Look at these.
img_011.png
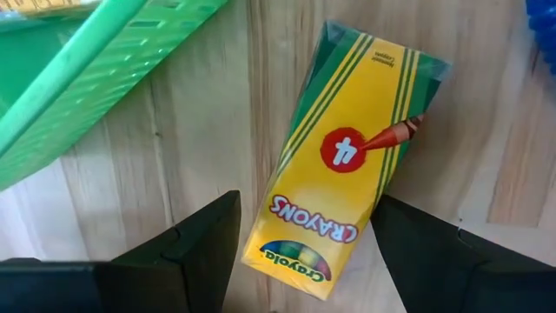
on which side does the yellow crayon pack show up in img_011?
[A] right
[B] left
[A]
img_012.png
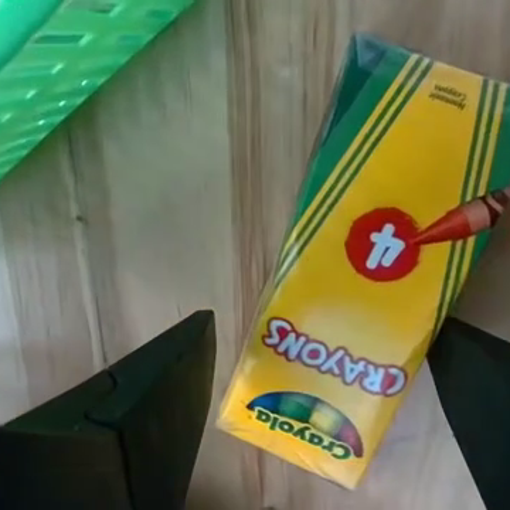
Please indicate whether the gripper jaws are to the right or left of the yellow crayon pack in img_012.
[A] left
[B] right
[A]
